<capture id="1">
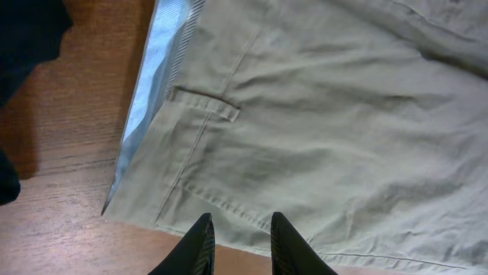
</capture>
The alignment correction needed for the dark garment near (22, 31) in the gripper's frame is 11.7 cm to the left and 6.6 cm up.
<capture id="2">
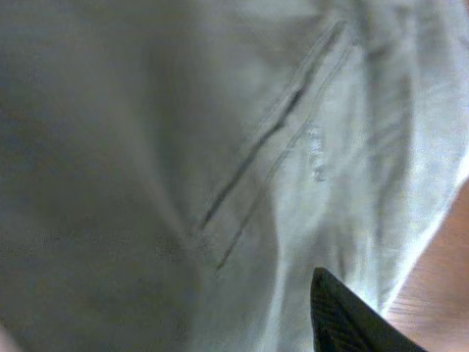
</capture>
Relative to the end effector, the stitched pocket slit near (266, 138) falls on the right.
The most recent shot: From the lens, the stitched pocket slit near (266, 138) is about 20.1 cm away.
